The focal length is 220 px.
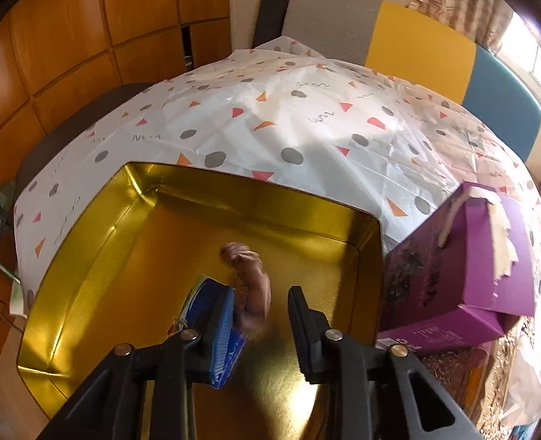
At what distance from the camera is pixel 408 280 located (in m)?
0.145

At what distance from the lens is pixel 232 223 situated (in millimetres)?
230

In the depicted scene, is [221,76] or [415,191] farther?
[221,76]

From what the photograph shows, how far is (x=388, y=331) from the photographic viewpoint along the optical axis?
133 mm

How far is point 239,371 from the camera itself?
14.7 cm

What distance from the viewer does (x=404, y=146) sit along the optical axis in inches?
13.71

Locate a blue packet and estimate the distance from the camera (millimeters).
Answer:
[196,299], 148 millimeters

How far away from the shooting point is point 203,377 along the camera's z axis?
0.057m

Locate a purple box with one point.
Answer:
(456, 269)

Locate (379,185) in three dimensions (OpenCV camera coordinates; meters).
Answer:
(0.148, -0.048, 0.274)

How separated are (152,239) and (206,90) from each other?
13.97 inches

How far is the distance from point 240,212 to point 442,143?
1.776 ft

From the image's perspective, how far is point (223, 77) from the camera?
503 millimetres

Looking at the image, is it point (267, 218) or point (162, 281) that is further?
point (267, 218)

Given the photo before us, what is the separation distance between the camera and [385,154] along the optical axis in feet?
1.047

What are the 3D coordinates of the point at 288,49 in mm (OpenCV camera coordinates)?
(80, -693, 703)

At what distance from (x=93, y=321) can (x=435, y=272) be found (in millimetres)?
295

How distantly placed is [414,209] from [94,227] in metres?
0.397
